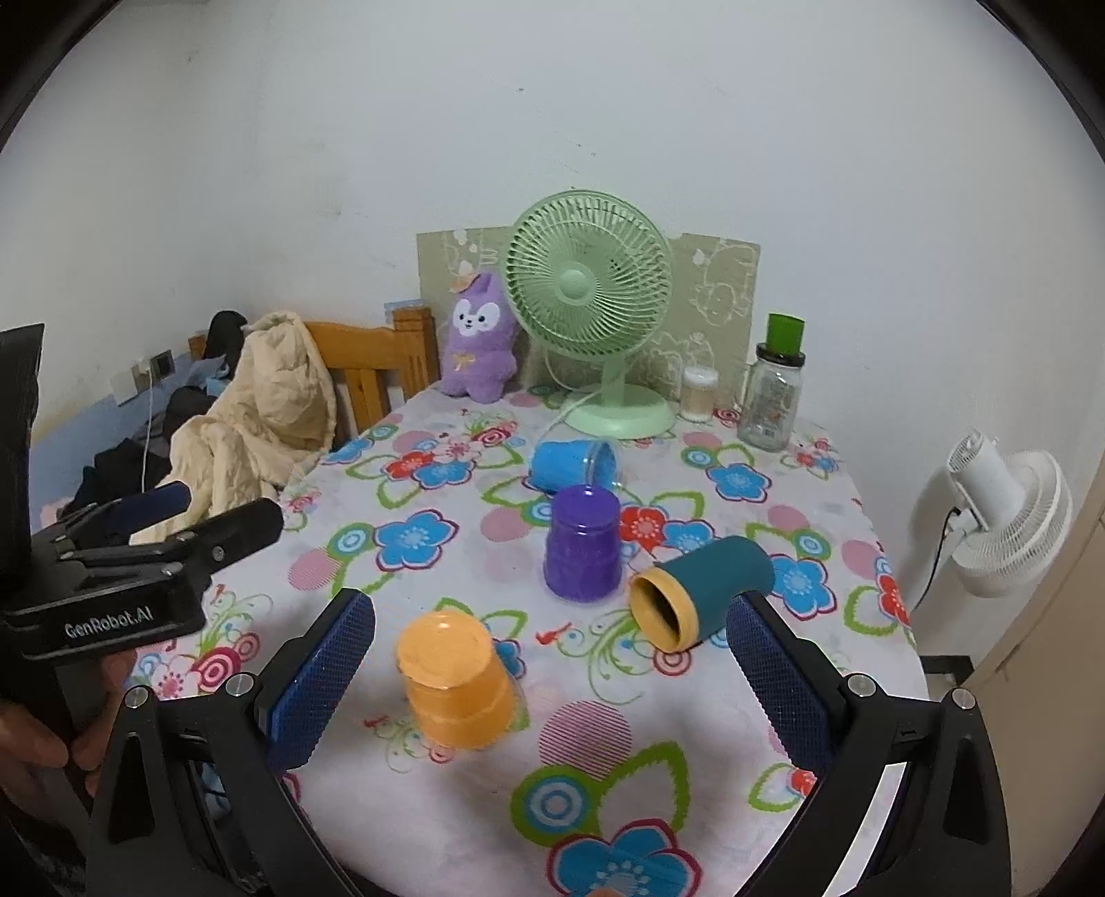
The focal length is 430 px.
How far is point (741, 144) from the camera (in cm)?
45.6
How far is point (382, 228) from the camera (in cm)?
69.4
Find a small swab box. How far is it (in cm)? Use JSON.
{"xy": [698, 393], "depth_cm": 61.5}
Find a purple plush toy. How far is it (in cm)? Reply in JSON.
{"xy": [479, 339], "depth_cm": 66.0}
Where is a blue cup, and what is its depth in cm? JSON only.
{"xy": [572, 466], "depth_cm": 42.3}
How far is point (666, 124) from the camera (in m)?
0.475
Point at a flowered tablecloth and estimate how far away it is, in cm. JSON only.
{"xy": [429, 813], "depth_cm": 18.6}
